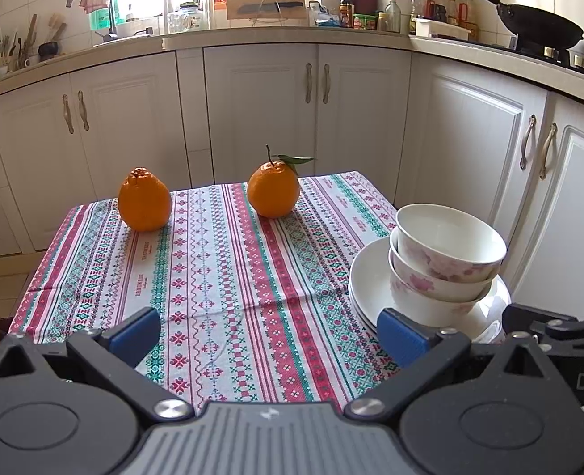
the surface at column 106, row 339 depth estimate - 94 mm
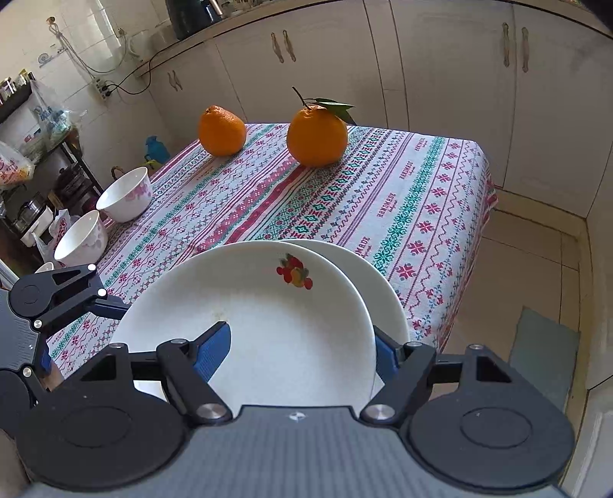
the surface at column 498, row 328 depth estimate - 647 mm
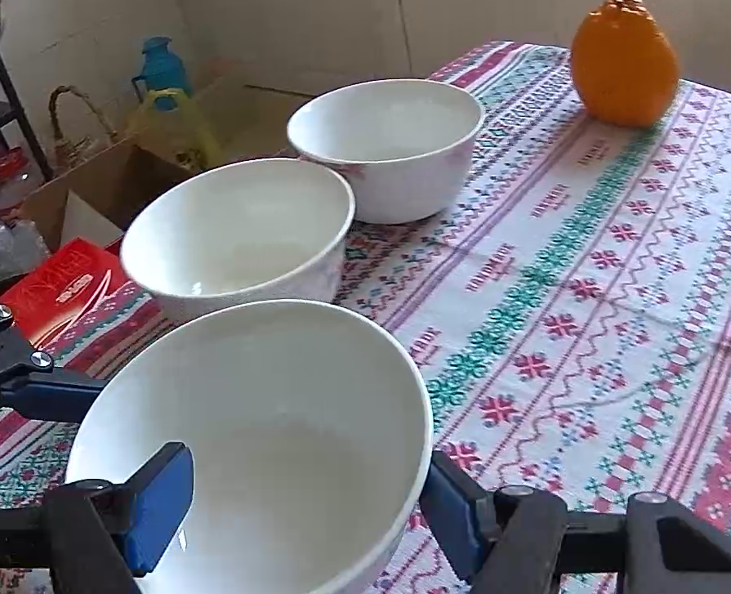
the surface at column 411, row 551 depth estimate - 202 mm
